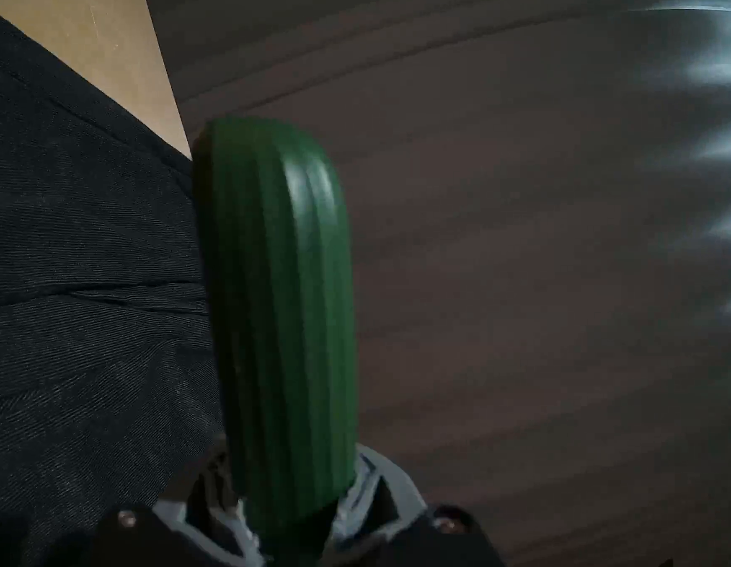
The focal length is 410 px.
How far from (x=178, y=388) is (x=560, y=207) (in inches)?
43.24

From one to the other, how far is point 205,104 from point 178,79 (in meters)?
0.11

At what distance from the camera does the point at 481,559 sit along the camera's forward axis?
0.07 m

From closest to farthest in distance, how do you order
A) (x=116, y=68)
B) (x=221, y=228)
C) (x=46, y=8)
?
(x=221, y=228) < (x=46, y=8) < (x=116, y=68)

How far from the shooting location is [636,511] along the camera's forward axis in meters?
1.12

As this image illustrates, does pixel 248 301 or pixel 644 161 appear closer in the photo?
pixel 248 301

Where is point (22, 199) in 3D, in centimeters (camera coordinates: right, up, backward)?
(-16.6, 4.5, -16.9)

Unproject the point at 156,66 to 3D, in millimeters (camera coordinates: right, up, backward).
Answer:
(-227, 248, -422)

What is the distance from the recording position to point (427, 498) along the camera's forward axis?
1.13m

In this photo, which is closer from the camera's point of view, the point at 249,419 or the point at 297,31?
the point at 249,419

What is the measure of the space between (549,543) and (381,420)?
63.4 centimetres

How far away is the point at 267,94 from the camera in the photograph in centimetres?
105.7

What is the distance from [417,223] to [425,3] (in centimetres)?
56.8

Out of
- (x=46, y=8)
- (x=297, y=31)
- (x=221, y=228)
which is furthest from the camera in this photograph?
(x=297, y=31)

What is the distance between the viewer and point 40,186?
18.5 centimetres

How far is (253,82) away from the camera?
1051mm

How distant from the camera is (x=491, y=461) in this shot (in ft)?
3.68

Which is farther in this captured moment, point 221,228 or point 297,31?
point 297,31

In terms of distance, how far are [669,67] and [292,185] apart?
1470 mm

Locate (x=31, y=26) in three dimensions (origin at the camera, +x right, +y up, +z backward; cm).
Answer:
(-21.4, 17.8, -21.6)

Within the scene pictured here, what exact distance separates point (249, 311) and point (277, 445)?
0.03 meters

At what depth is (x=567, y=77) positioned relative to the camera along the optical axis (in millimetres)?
1082

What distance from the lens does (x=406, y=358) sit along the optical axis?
1.14 meters
